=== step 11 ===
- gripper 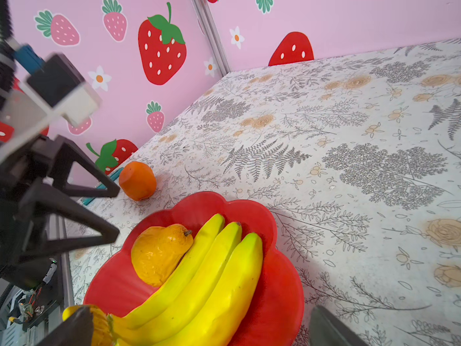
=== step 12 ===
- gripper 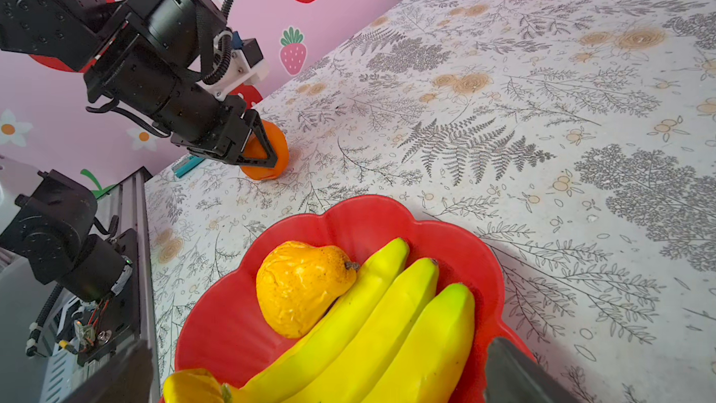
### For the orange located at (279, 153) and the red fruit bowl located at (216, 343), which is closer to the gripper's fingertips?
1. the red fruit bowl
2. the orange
1.

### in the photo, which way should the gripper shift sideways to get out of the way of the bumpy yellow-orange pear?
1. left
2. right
2.

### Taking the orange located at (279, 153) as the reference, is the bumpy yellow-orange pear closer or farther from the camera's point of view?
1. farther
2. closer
2.

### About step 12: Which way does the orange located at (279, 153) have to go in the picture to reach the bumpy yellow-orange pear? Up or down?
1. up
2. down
2.

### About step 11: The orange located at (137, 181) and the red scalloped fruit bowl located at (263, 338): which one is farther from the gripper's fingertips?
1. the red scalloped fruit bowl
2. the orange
2.

